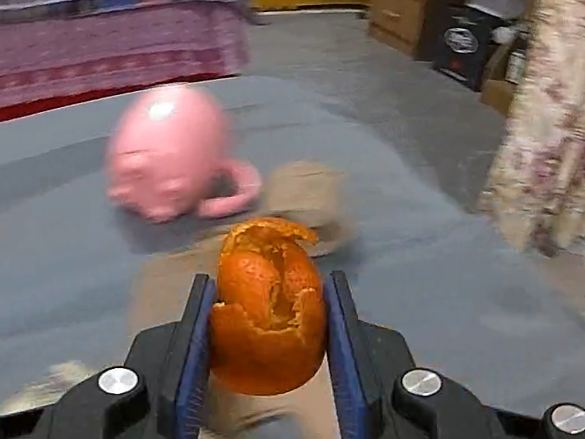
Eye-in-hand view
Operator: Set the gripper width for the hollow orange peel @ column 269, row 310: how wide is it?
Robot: About 26mm
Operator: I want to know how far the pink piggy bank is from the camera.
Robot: About 313mm
